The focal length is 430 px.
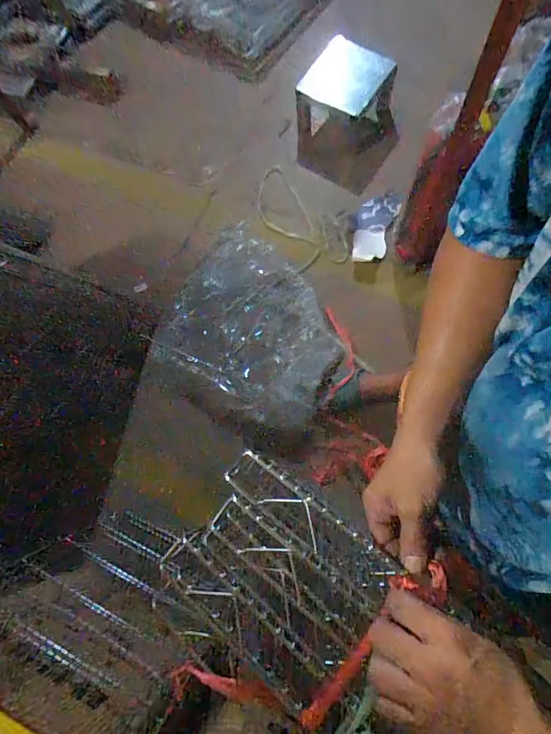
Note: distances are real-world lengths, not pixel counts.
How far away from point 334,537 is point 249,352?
3.501 ft

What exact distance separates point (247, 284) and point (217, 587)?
4.057 feet

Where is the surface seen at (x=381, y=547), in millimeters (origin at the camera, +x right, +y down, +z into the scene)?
(101, 172, 408)

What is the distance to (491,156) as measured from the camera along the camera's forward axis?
30.1 centimetres

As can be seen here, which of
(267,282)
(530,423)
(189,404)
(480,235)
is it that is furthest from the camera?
(267,282)

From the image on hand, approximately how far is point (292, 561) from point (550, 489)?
0.233 meters

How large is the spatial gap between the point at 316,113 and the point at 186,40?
0.542 metres

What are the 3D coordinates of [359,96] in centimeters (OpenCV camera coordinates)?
(31.1, -100.1, 158.2)

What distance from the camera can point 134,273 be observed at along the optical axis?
1462 millimetres

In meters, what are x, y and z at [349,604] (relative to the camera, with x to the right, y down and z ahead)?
(0.068, 0.217, 0.392)

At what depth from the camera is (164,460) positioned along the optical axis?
1.248 meters

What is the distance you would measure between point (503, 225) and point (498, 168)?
41 mm

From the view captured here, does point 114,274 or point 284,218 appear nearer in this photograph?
point 114,274

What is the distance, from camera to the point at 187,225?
1557mm

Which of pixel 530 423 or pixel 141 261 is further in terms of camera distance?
pixel 141 261

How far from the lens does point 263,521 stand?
16.39 inches

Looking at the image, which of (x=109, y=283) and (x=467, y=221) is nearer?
(x=467, y=221)

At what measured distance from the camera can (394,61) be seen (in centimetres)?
159.1

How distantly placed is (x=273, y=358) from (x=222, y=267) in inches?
15.40

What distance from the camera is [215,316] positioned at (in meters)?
1.501

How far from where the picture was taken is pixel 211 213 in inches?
61.66

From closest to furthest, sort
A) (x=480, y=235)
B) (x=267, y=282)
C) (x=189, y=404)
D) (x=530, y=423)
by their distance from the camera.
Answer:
(x=530, y=423) → (x=480, y=235) → (x=189, y=404) → (x=267, y=282)

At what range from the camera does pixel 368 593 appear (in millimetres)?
393
